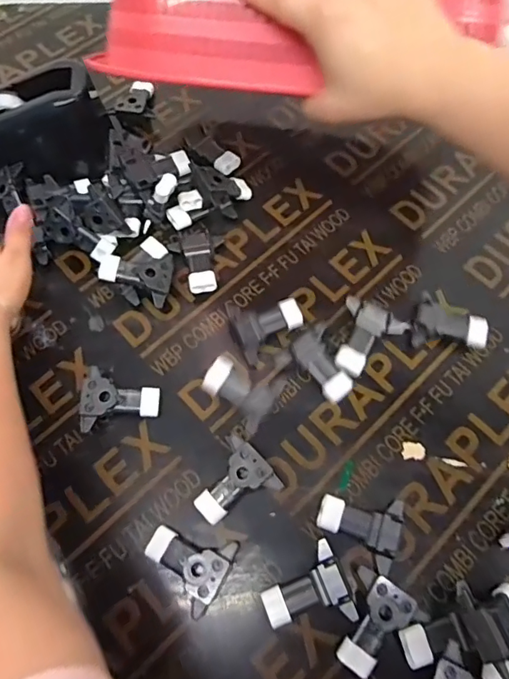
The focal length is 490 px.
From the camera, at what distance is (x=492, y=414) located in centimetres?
44.0

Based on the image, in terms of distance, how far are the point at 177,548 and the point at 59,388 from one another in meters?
0.18

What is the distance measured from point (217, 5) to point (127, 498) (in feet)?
1.25

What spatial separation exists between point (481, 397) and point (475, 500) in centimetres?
9.2

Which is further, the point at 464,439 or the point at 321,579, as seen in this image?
the point at 464,439

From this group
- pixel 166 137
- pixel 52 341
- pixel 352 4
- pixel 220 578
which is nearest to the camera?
pixel 352 4

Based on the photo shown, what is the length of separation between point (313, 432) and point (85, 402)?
0.653ft

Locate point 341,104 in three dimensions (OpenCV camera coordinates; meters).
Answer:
(0.057, -0.153, 0.320)

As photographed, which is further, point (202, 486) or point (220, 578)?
point (202, 486)

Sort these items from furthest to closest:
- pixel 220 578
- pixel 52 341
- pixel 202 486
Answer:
pixel 52 341 > pixel 202 486 > pixel 220 578

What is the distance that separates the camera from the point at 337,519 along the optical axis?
0.39m

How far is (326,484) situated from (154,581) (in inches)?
6.23

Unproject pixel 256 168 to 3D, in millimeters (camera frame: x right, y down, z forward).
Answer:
(2, -190, 548)

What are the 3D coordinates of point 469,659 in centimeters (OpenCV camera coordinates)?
(15.1, 22.4, 34.5)

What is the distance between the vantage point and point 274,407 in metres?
0.44

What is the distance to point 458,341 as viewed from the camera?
1.522ft

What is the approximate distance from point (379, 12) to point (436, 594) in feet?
1.34

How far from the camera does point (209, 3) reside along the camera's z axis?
0.34 m

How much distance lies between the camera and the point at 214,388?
42.9 cm

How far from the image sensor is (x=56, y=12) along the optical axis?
0.66m

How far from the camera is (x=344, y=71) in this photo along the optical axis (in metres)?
0.31

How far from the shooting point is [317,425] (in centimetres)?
43.8

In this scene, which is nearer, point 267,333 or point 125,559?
point 125,559
